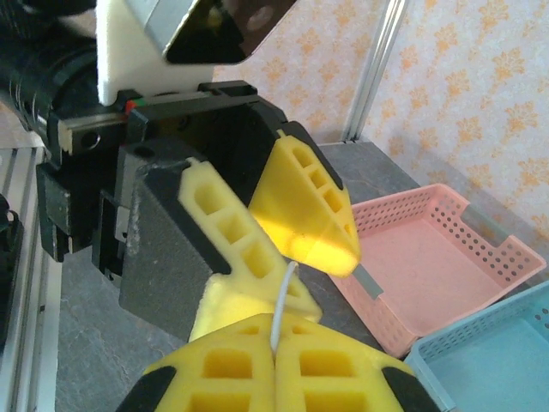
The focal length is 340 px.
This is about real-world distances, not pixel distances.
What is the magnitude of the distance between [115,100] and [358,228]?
1.613ft

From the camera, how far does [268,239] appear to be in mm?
106

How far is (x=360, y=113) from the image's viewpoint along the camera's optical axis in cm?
88.6

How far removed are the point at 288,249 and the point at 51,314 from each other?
0.393 metres

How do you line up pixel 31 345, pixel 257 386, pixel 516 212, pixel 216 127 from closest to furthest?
pixel 257 386 → pixel 216 127 → pixel 31 345 → pixel 516 212

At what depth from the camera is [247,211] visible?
4.19 inches

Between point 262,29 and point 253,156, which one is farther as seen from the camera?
point 253,156

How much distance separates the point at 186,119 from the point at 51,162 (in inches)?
1.81

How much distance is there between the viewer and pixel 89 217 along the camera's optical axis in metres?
0.115

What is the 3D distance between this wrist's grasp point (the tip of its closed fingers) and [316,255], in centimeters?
5.9

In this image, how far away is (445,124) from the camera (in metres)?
0.684

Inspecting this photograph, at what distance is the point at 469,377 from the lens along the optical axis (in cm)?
42.0

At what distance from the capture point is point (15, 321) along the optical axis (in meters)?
0.388

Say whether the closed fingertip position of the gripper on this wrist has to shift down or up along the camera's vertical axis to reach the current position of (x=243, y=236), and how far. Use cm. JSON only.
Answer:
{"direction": "up", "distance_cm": 2.5}

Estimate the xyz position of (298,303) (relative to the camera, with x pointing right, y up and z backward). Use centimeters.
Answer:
(0.6, -3.0, -9.9)

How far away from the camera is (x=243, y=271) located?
0.305 ft

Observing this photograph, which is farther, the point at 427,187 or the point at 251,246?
the point at 427,187

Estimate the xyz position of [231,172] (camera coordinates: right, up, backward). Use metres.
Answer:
(-0.023, 0.015, -0.162)

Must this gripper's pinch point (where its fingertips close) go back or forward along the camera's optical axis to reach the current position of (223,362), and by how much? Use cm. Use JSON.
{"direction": "back", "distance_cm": 2.2}

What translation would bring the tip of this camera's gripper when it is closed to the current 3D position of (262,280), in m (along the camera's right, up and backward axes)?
(-0.005, 0.013, -0.002)

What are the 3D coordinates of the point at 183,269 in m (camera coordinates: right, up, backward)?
(-0.026, -0.018, -0.093)

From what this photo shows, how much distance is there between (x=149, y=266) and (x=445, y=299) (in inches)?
20.44

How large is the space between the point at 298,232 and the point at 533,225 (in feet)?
1.926

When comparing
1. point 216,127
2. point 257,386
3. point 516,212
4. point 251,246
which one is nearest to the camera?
point 257,386

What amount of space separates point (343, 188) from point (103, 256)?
0.104 meters

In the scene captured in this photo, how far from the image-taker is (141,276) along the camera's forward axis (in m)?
0.106

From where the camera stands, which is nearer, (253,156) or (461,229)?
(253,156)
